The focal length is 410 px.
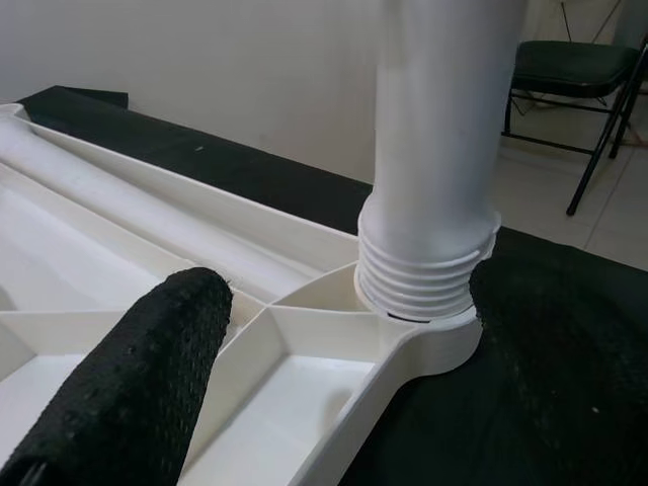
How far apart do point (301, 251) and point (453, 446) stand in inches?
4.95

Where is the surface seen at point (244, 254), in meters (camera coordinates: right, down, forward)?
(-0.045, 0.008, 0.226)

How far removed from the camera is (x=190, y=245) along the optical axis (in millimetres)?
237

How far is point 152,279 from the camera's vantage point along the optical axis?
238mm

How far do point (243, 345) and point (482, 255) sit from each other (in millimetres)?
106

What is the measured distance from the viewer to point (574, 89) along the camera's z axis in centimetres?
93.1

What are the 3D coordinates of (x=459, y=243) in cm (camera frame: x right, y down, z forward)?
(4.8, 0.1, 14.7)

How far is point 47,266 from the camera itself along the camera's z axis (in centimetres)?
26.3

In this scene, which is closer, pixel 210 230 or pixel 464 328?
pixel 464 328

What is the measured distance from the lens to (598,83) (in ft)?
2.981

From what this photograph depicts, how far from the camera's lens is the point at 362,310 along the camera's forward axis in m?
0.185

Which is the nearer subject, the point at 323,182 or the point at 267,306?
the point at 267,306

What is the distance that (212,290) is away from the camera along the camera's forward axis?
91 millimetres

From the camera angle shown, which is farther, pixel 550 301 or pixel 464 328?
pixel 464 328

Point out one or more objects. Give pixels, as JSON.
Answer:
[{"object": "black chair", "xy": [577, 60]}]

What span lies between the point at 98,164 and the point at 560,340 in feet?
1.118

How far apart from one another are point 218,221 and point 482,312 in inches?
7.91

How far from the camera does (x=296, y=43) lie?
0.827 meters
